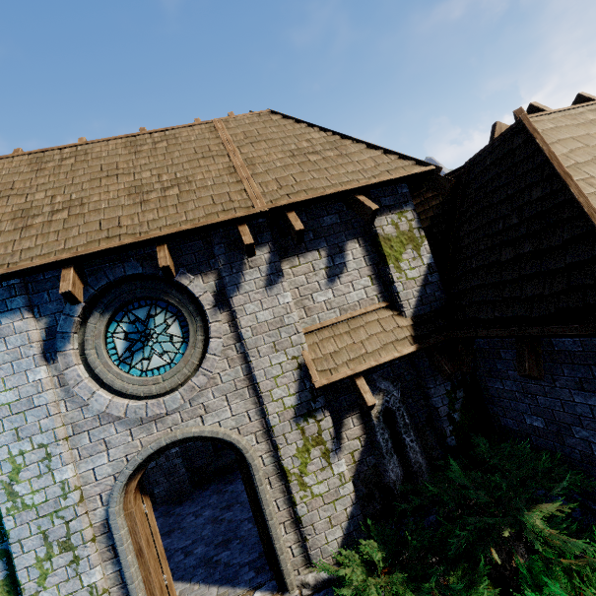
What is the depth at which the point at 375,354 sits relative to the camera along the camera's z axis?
5.37m

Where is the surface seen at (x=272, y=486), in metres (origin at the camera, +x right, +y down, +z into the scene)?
(-0.41, 3.08, 5.12)

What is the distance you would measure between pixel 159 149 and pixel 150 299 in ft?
11.3

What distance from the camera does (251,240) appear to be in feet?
16.3

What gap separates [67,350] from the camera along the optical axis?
4.86m

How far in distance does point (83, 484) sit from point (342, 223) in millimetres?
5982

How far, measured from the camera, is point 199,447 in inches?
399

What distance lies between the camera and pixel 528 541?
4.00m

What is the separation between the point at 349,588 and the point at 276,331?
3.54 metres

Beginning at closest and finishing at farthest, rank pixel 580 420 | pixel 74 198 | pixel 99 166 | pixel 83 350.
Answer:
1. pixel 580 420
2. pixel 83 350
3. pixel 74 198
4. pixel 99 166

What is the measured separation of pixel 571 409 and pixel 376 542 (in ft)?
11.0

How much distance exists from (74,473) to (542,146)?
8444 mm

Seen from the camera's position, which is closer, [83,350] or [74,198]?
[83,350]

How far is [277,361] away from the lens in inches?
208

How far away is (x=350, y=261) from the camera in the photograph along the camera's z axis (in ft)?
19.6

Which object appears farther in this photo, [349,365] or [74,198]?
[74,198]

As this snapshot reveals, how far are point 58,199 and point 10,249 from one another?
1290 millimetres

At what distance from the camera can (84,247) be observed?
4.81m

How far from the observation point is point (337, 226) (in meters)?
6.03

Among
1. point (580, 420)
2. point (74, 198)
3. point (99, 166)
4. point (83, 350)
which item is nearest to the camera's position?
point (580, 420)

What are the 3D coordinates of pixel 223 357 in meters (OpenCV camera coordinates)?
(-1.24, 0.99, 5.26)

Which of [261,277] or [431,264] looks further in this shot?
[431,264]

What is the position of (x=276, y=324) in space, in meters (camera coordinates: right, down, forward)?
(-0.36, 0.46, 5.37)
